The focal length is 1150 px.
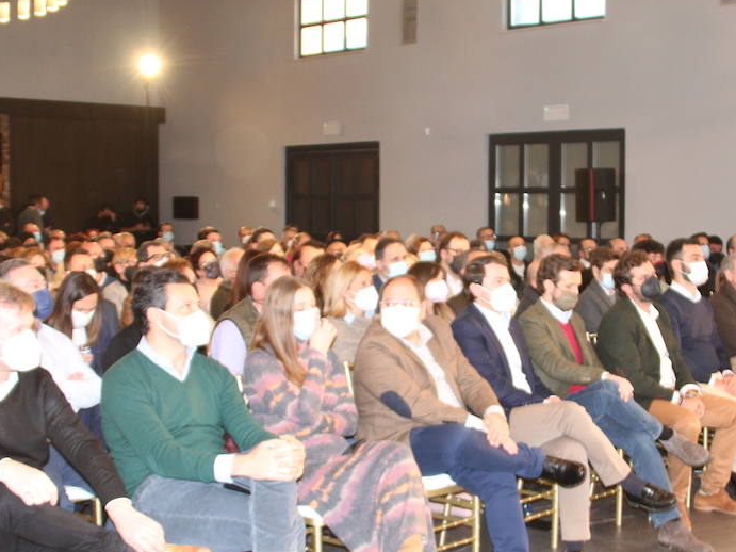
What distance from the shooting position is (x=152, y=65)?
17366mm

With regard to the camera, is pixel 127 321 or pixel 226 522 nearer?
pixel 226 522

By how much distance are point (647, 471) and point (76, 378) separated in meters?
2.39

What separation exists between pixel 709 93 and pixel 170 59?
914cm

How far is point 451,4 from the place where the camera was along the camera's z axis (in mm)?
13576

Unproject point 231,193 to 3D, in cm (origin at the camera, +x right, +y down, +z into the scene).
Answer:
(-193, -117, 1661)

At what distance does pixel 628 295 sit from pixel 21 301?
3.10 m

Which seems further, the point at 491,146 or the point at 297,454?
the point at 491,146

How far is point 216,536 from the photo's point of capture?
3.49 metres

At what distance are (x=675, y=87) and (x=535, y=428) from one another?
7542 mm

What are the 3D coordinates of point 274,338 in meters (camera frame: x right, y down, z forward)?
(-0.32, 0.22, 4.01)

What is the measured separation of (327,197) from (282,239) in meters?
2.79

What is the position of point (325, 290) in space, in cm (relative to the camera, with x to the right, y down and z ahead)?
(-17, 6, 467)

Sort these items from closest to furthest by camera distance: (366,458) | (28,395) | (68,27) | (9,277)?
1. (28,395)
2. (366,458)
3. (9,277)
4. (68,27)

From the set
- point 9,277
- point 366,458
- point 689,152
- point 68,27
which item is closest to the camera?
point 366,458

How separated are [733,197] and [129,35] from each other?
1013cm

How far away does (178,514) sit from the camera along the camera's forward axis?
3.52m

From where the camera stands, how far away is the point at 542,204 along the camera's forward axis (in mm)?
12716

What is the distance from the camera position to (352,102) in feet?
48.5

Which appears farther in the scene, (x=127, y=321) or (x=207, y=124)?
(x=207, y=124)

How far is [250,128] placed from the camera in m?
16.3

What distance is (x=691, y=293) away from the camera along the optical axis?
19.4 ft

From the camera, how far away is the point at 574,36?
40.4 feet
